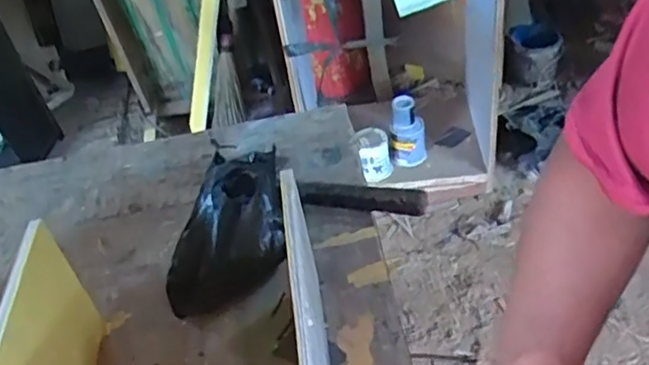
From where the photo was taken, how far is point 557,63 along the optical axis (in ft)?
8.358

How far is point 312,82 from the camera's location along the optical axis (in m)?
2.008

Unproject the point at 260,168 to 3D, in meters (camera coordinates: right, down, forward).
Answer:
(-0.080, -0.018, 0.783)

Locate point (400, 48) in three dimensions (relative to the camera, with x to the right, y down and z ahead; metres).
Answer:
(0.320, -0.569, 2.646)

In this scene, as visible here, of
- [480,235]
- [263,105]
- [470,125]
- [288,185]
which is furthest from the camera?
[263,105]

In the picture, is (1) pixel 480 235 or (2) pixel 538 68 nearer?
(1) pixel 480 235

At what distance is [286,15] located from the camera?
5.708 feet

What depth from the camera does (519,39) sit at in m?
2.531

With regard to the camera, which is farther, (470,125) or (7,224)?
(470,125)

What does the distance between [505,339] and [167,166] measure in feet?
2.624

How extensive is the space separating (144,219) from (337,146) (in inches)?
13.74

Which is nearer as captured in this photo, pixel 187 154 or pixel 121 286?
pixel 121 286

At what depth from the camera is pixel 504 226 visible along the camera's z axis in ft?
6.540

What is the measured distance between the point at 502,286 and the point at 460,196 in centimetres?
35.2

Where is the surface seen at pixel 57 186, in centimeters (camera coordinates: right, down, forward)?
(-48.1, 0.7, 112.4)

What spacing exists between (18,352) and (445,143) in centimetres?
172.9

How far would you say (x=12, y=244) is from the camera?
104.9cm

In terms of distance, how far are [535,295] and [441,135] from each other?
67.86 inches

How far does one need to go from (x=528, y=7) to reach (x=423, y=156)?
0.866 meters

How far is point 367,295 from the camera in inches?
32.19

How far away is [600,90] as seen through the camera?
43.7cm

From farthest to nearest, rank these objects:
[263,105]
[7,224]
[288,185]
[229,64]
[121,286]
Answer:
[263,105]
[229,64]
[7,224]
[121,286]
[288,185]

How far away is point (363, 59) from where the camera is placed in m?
2.652
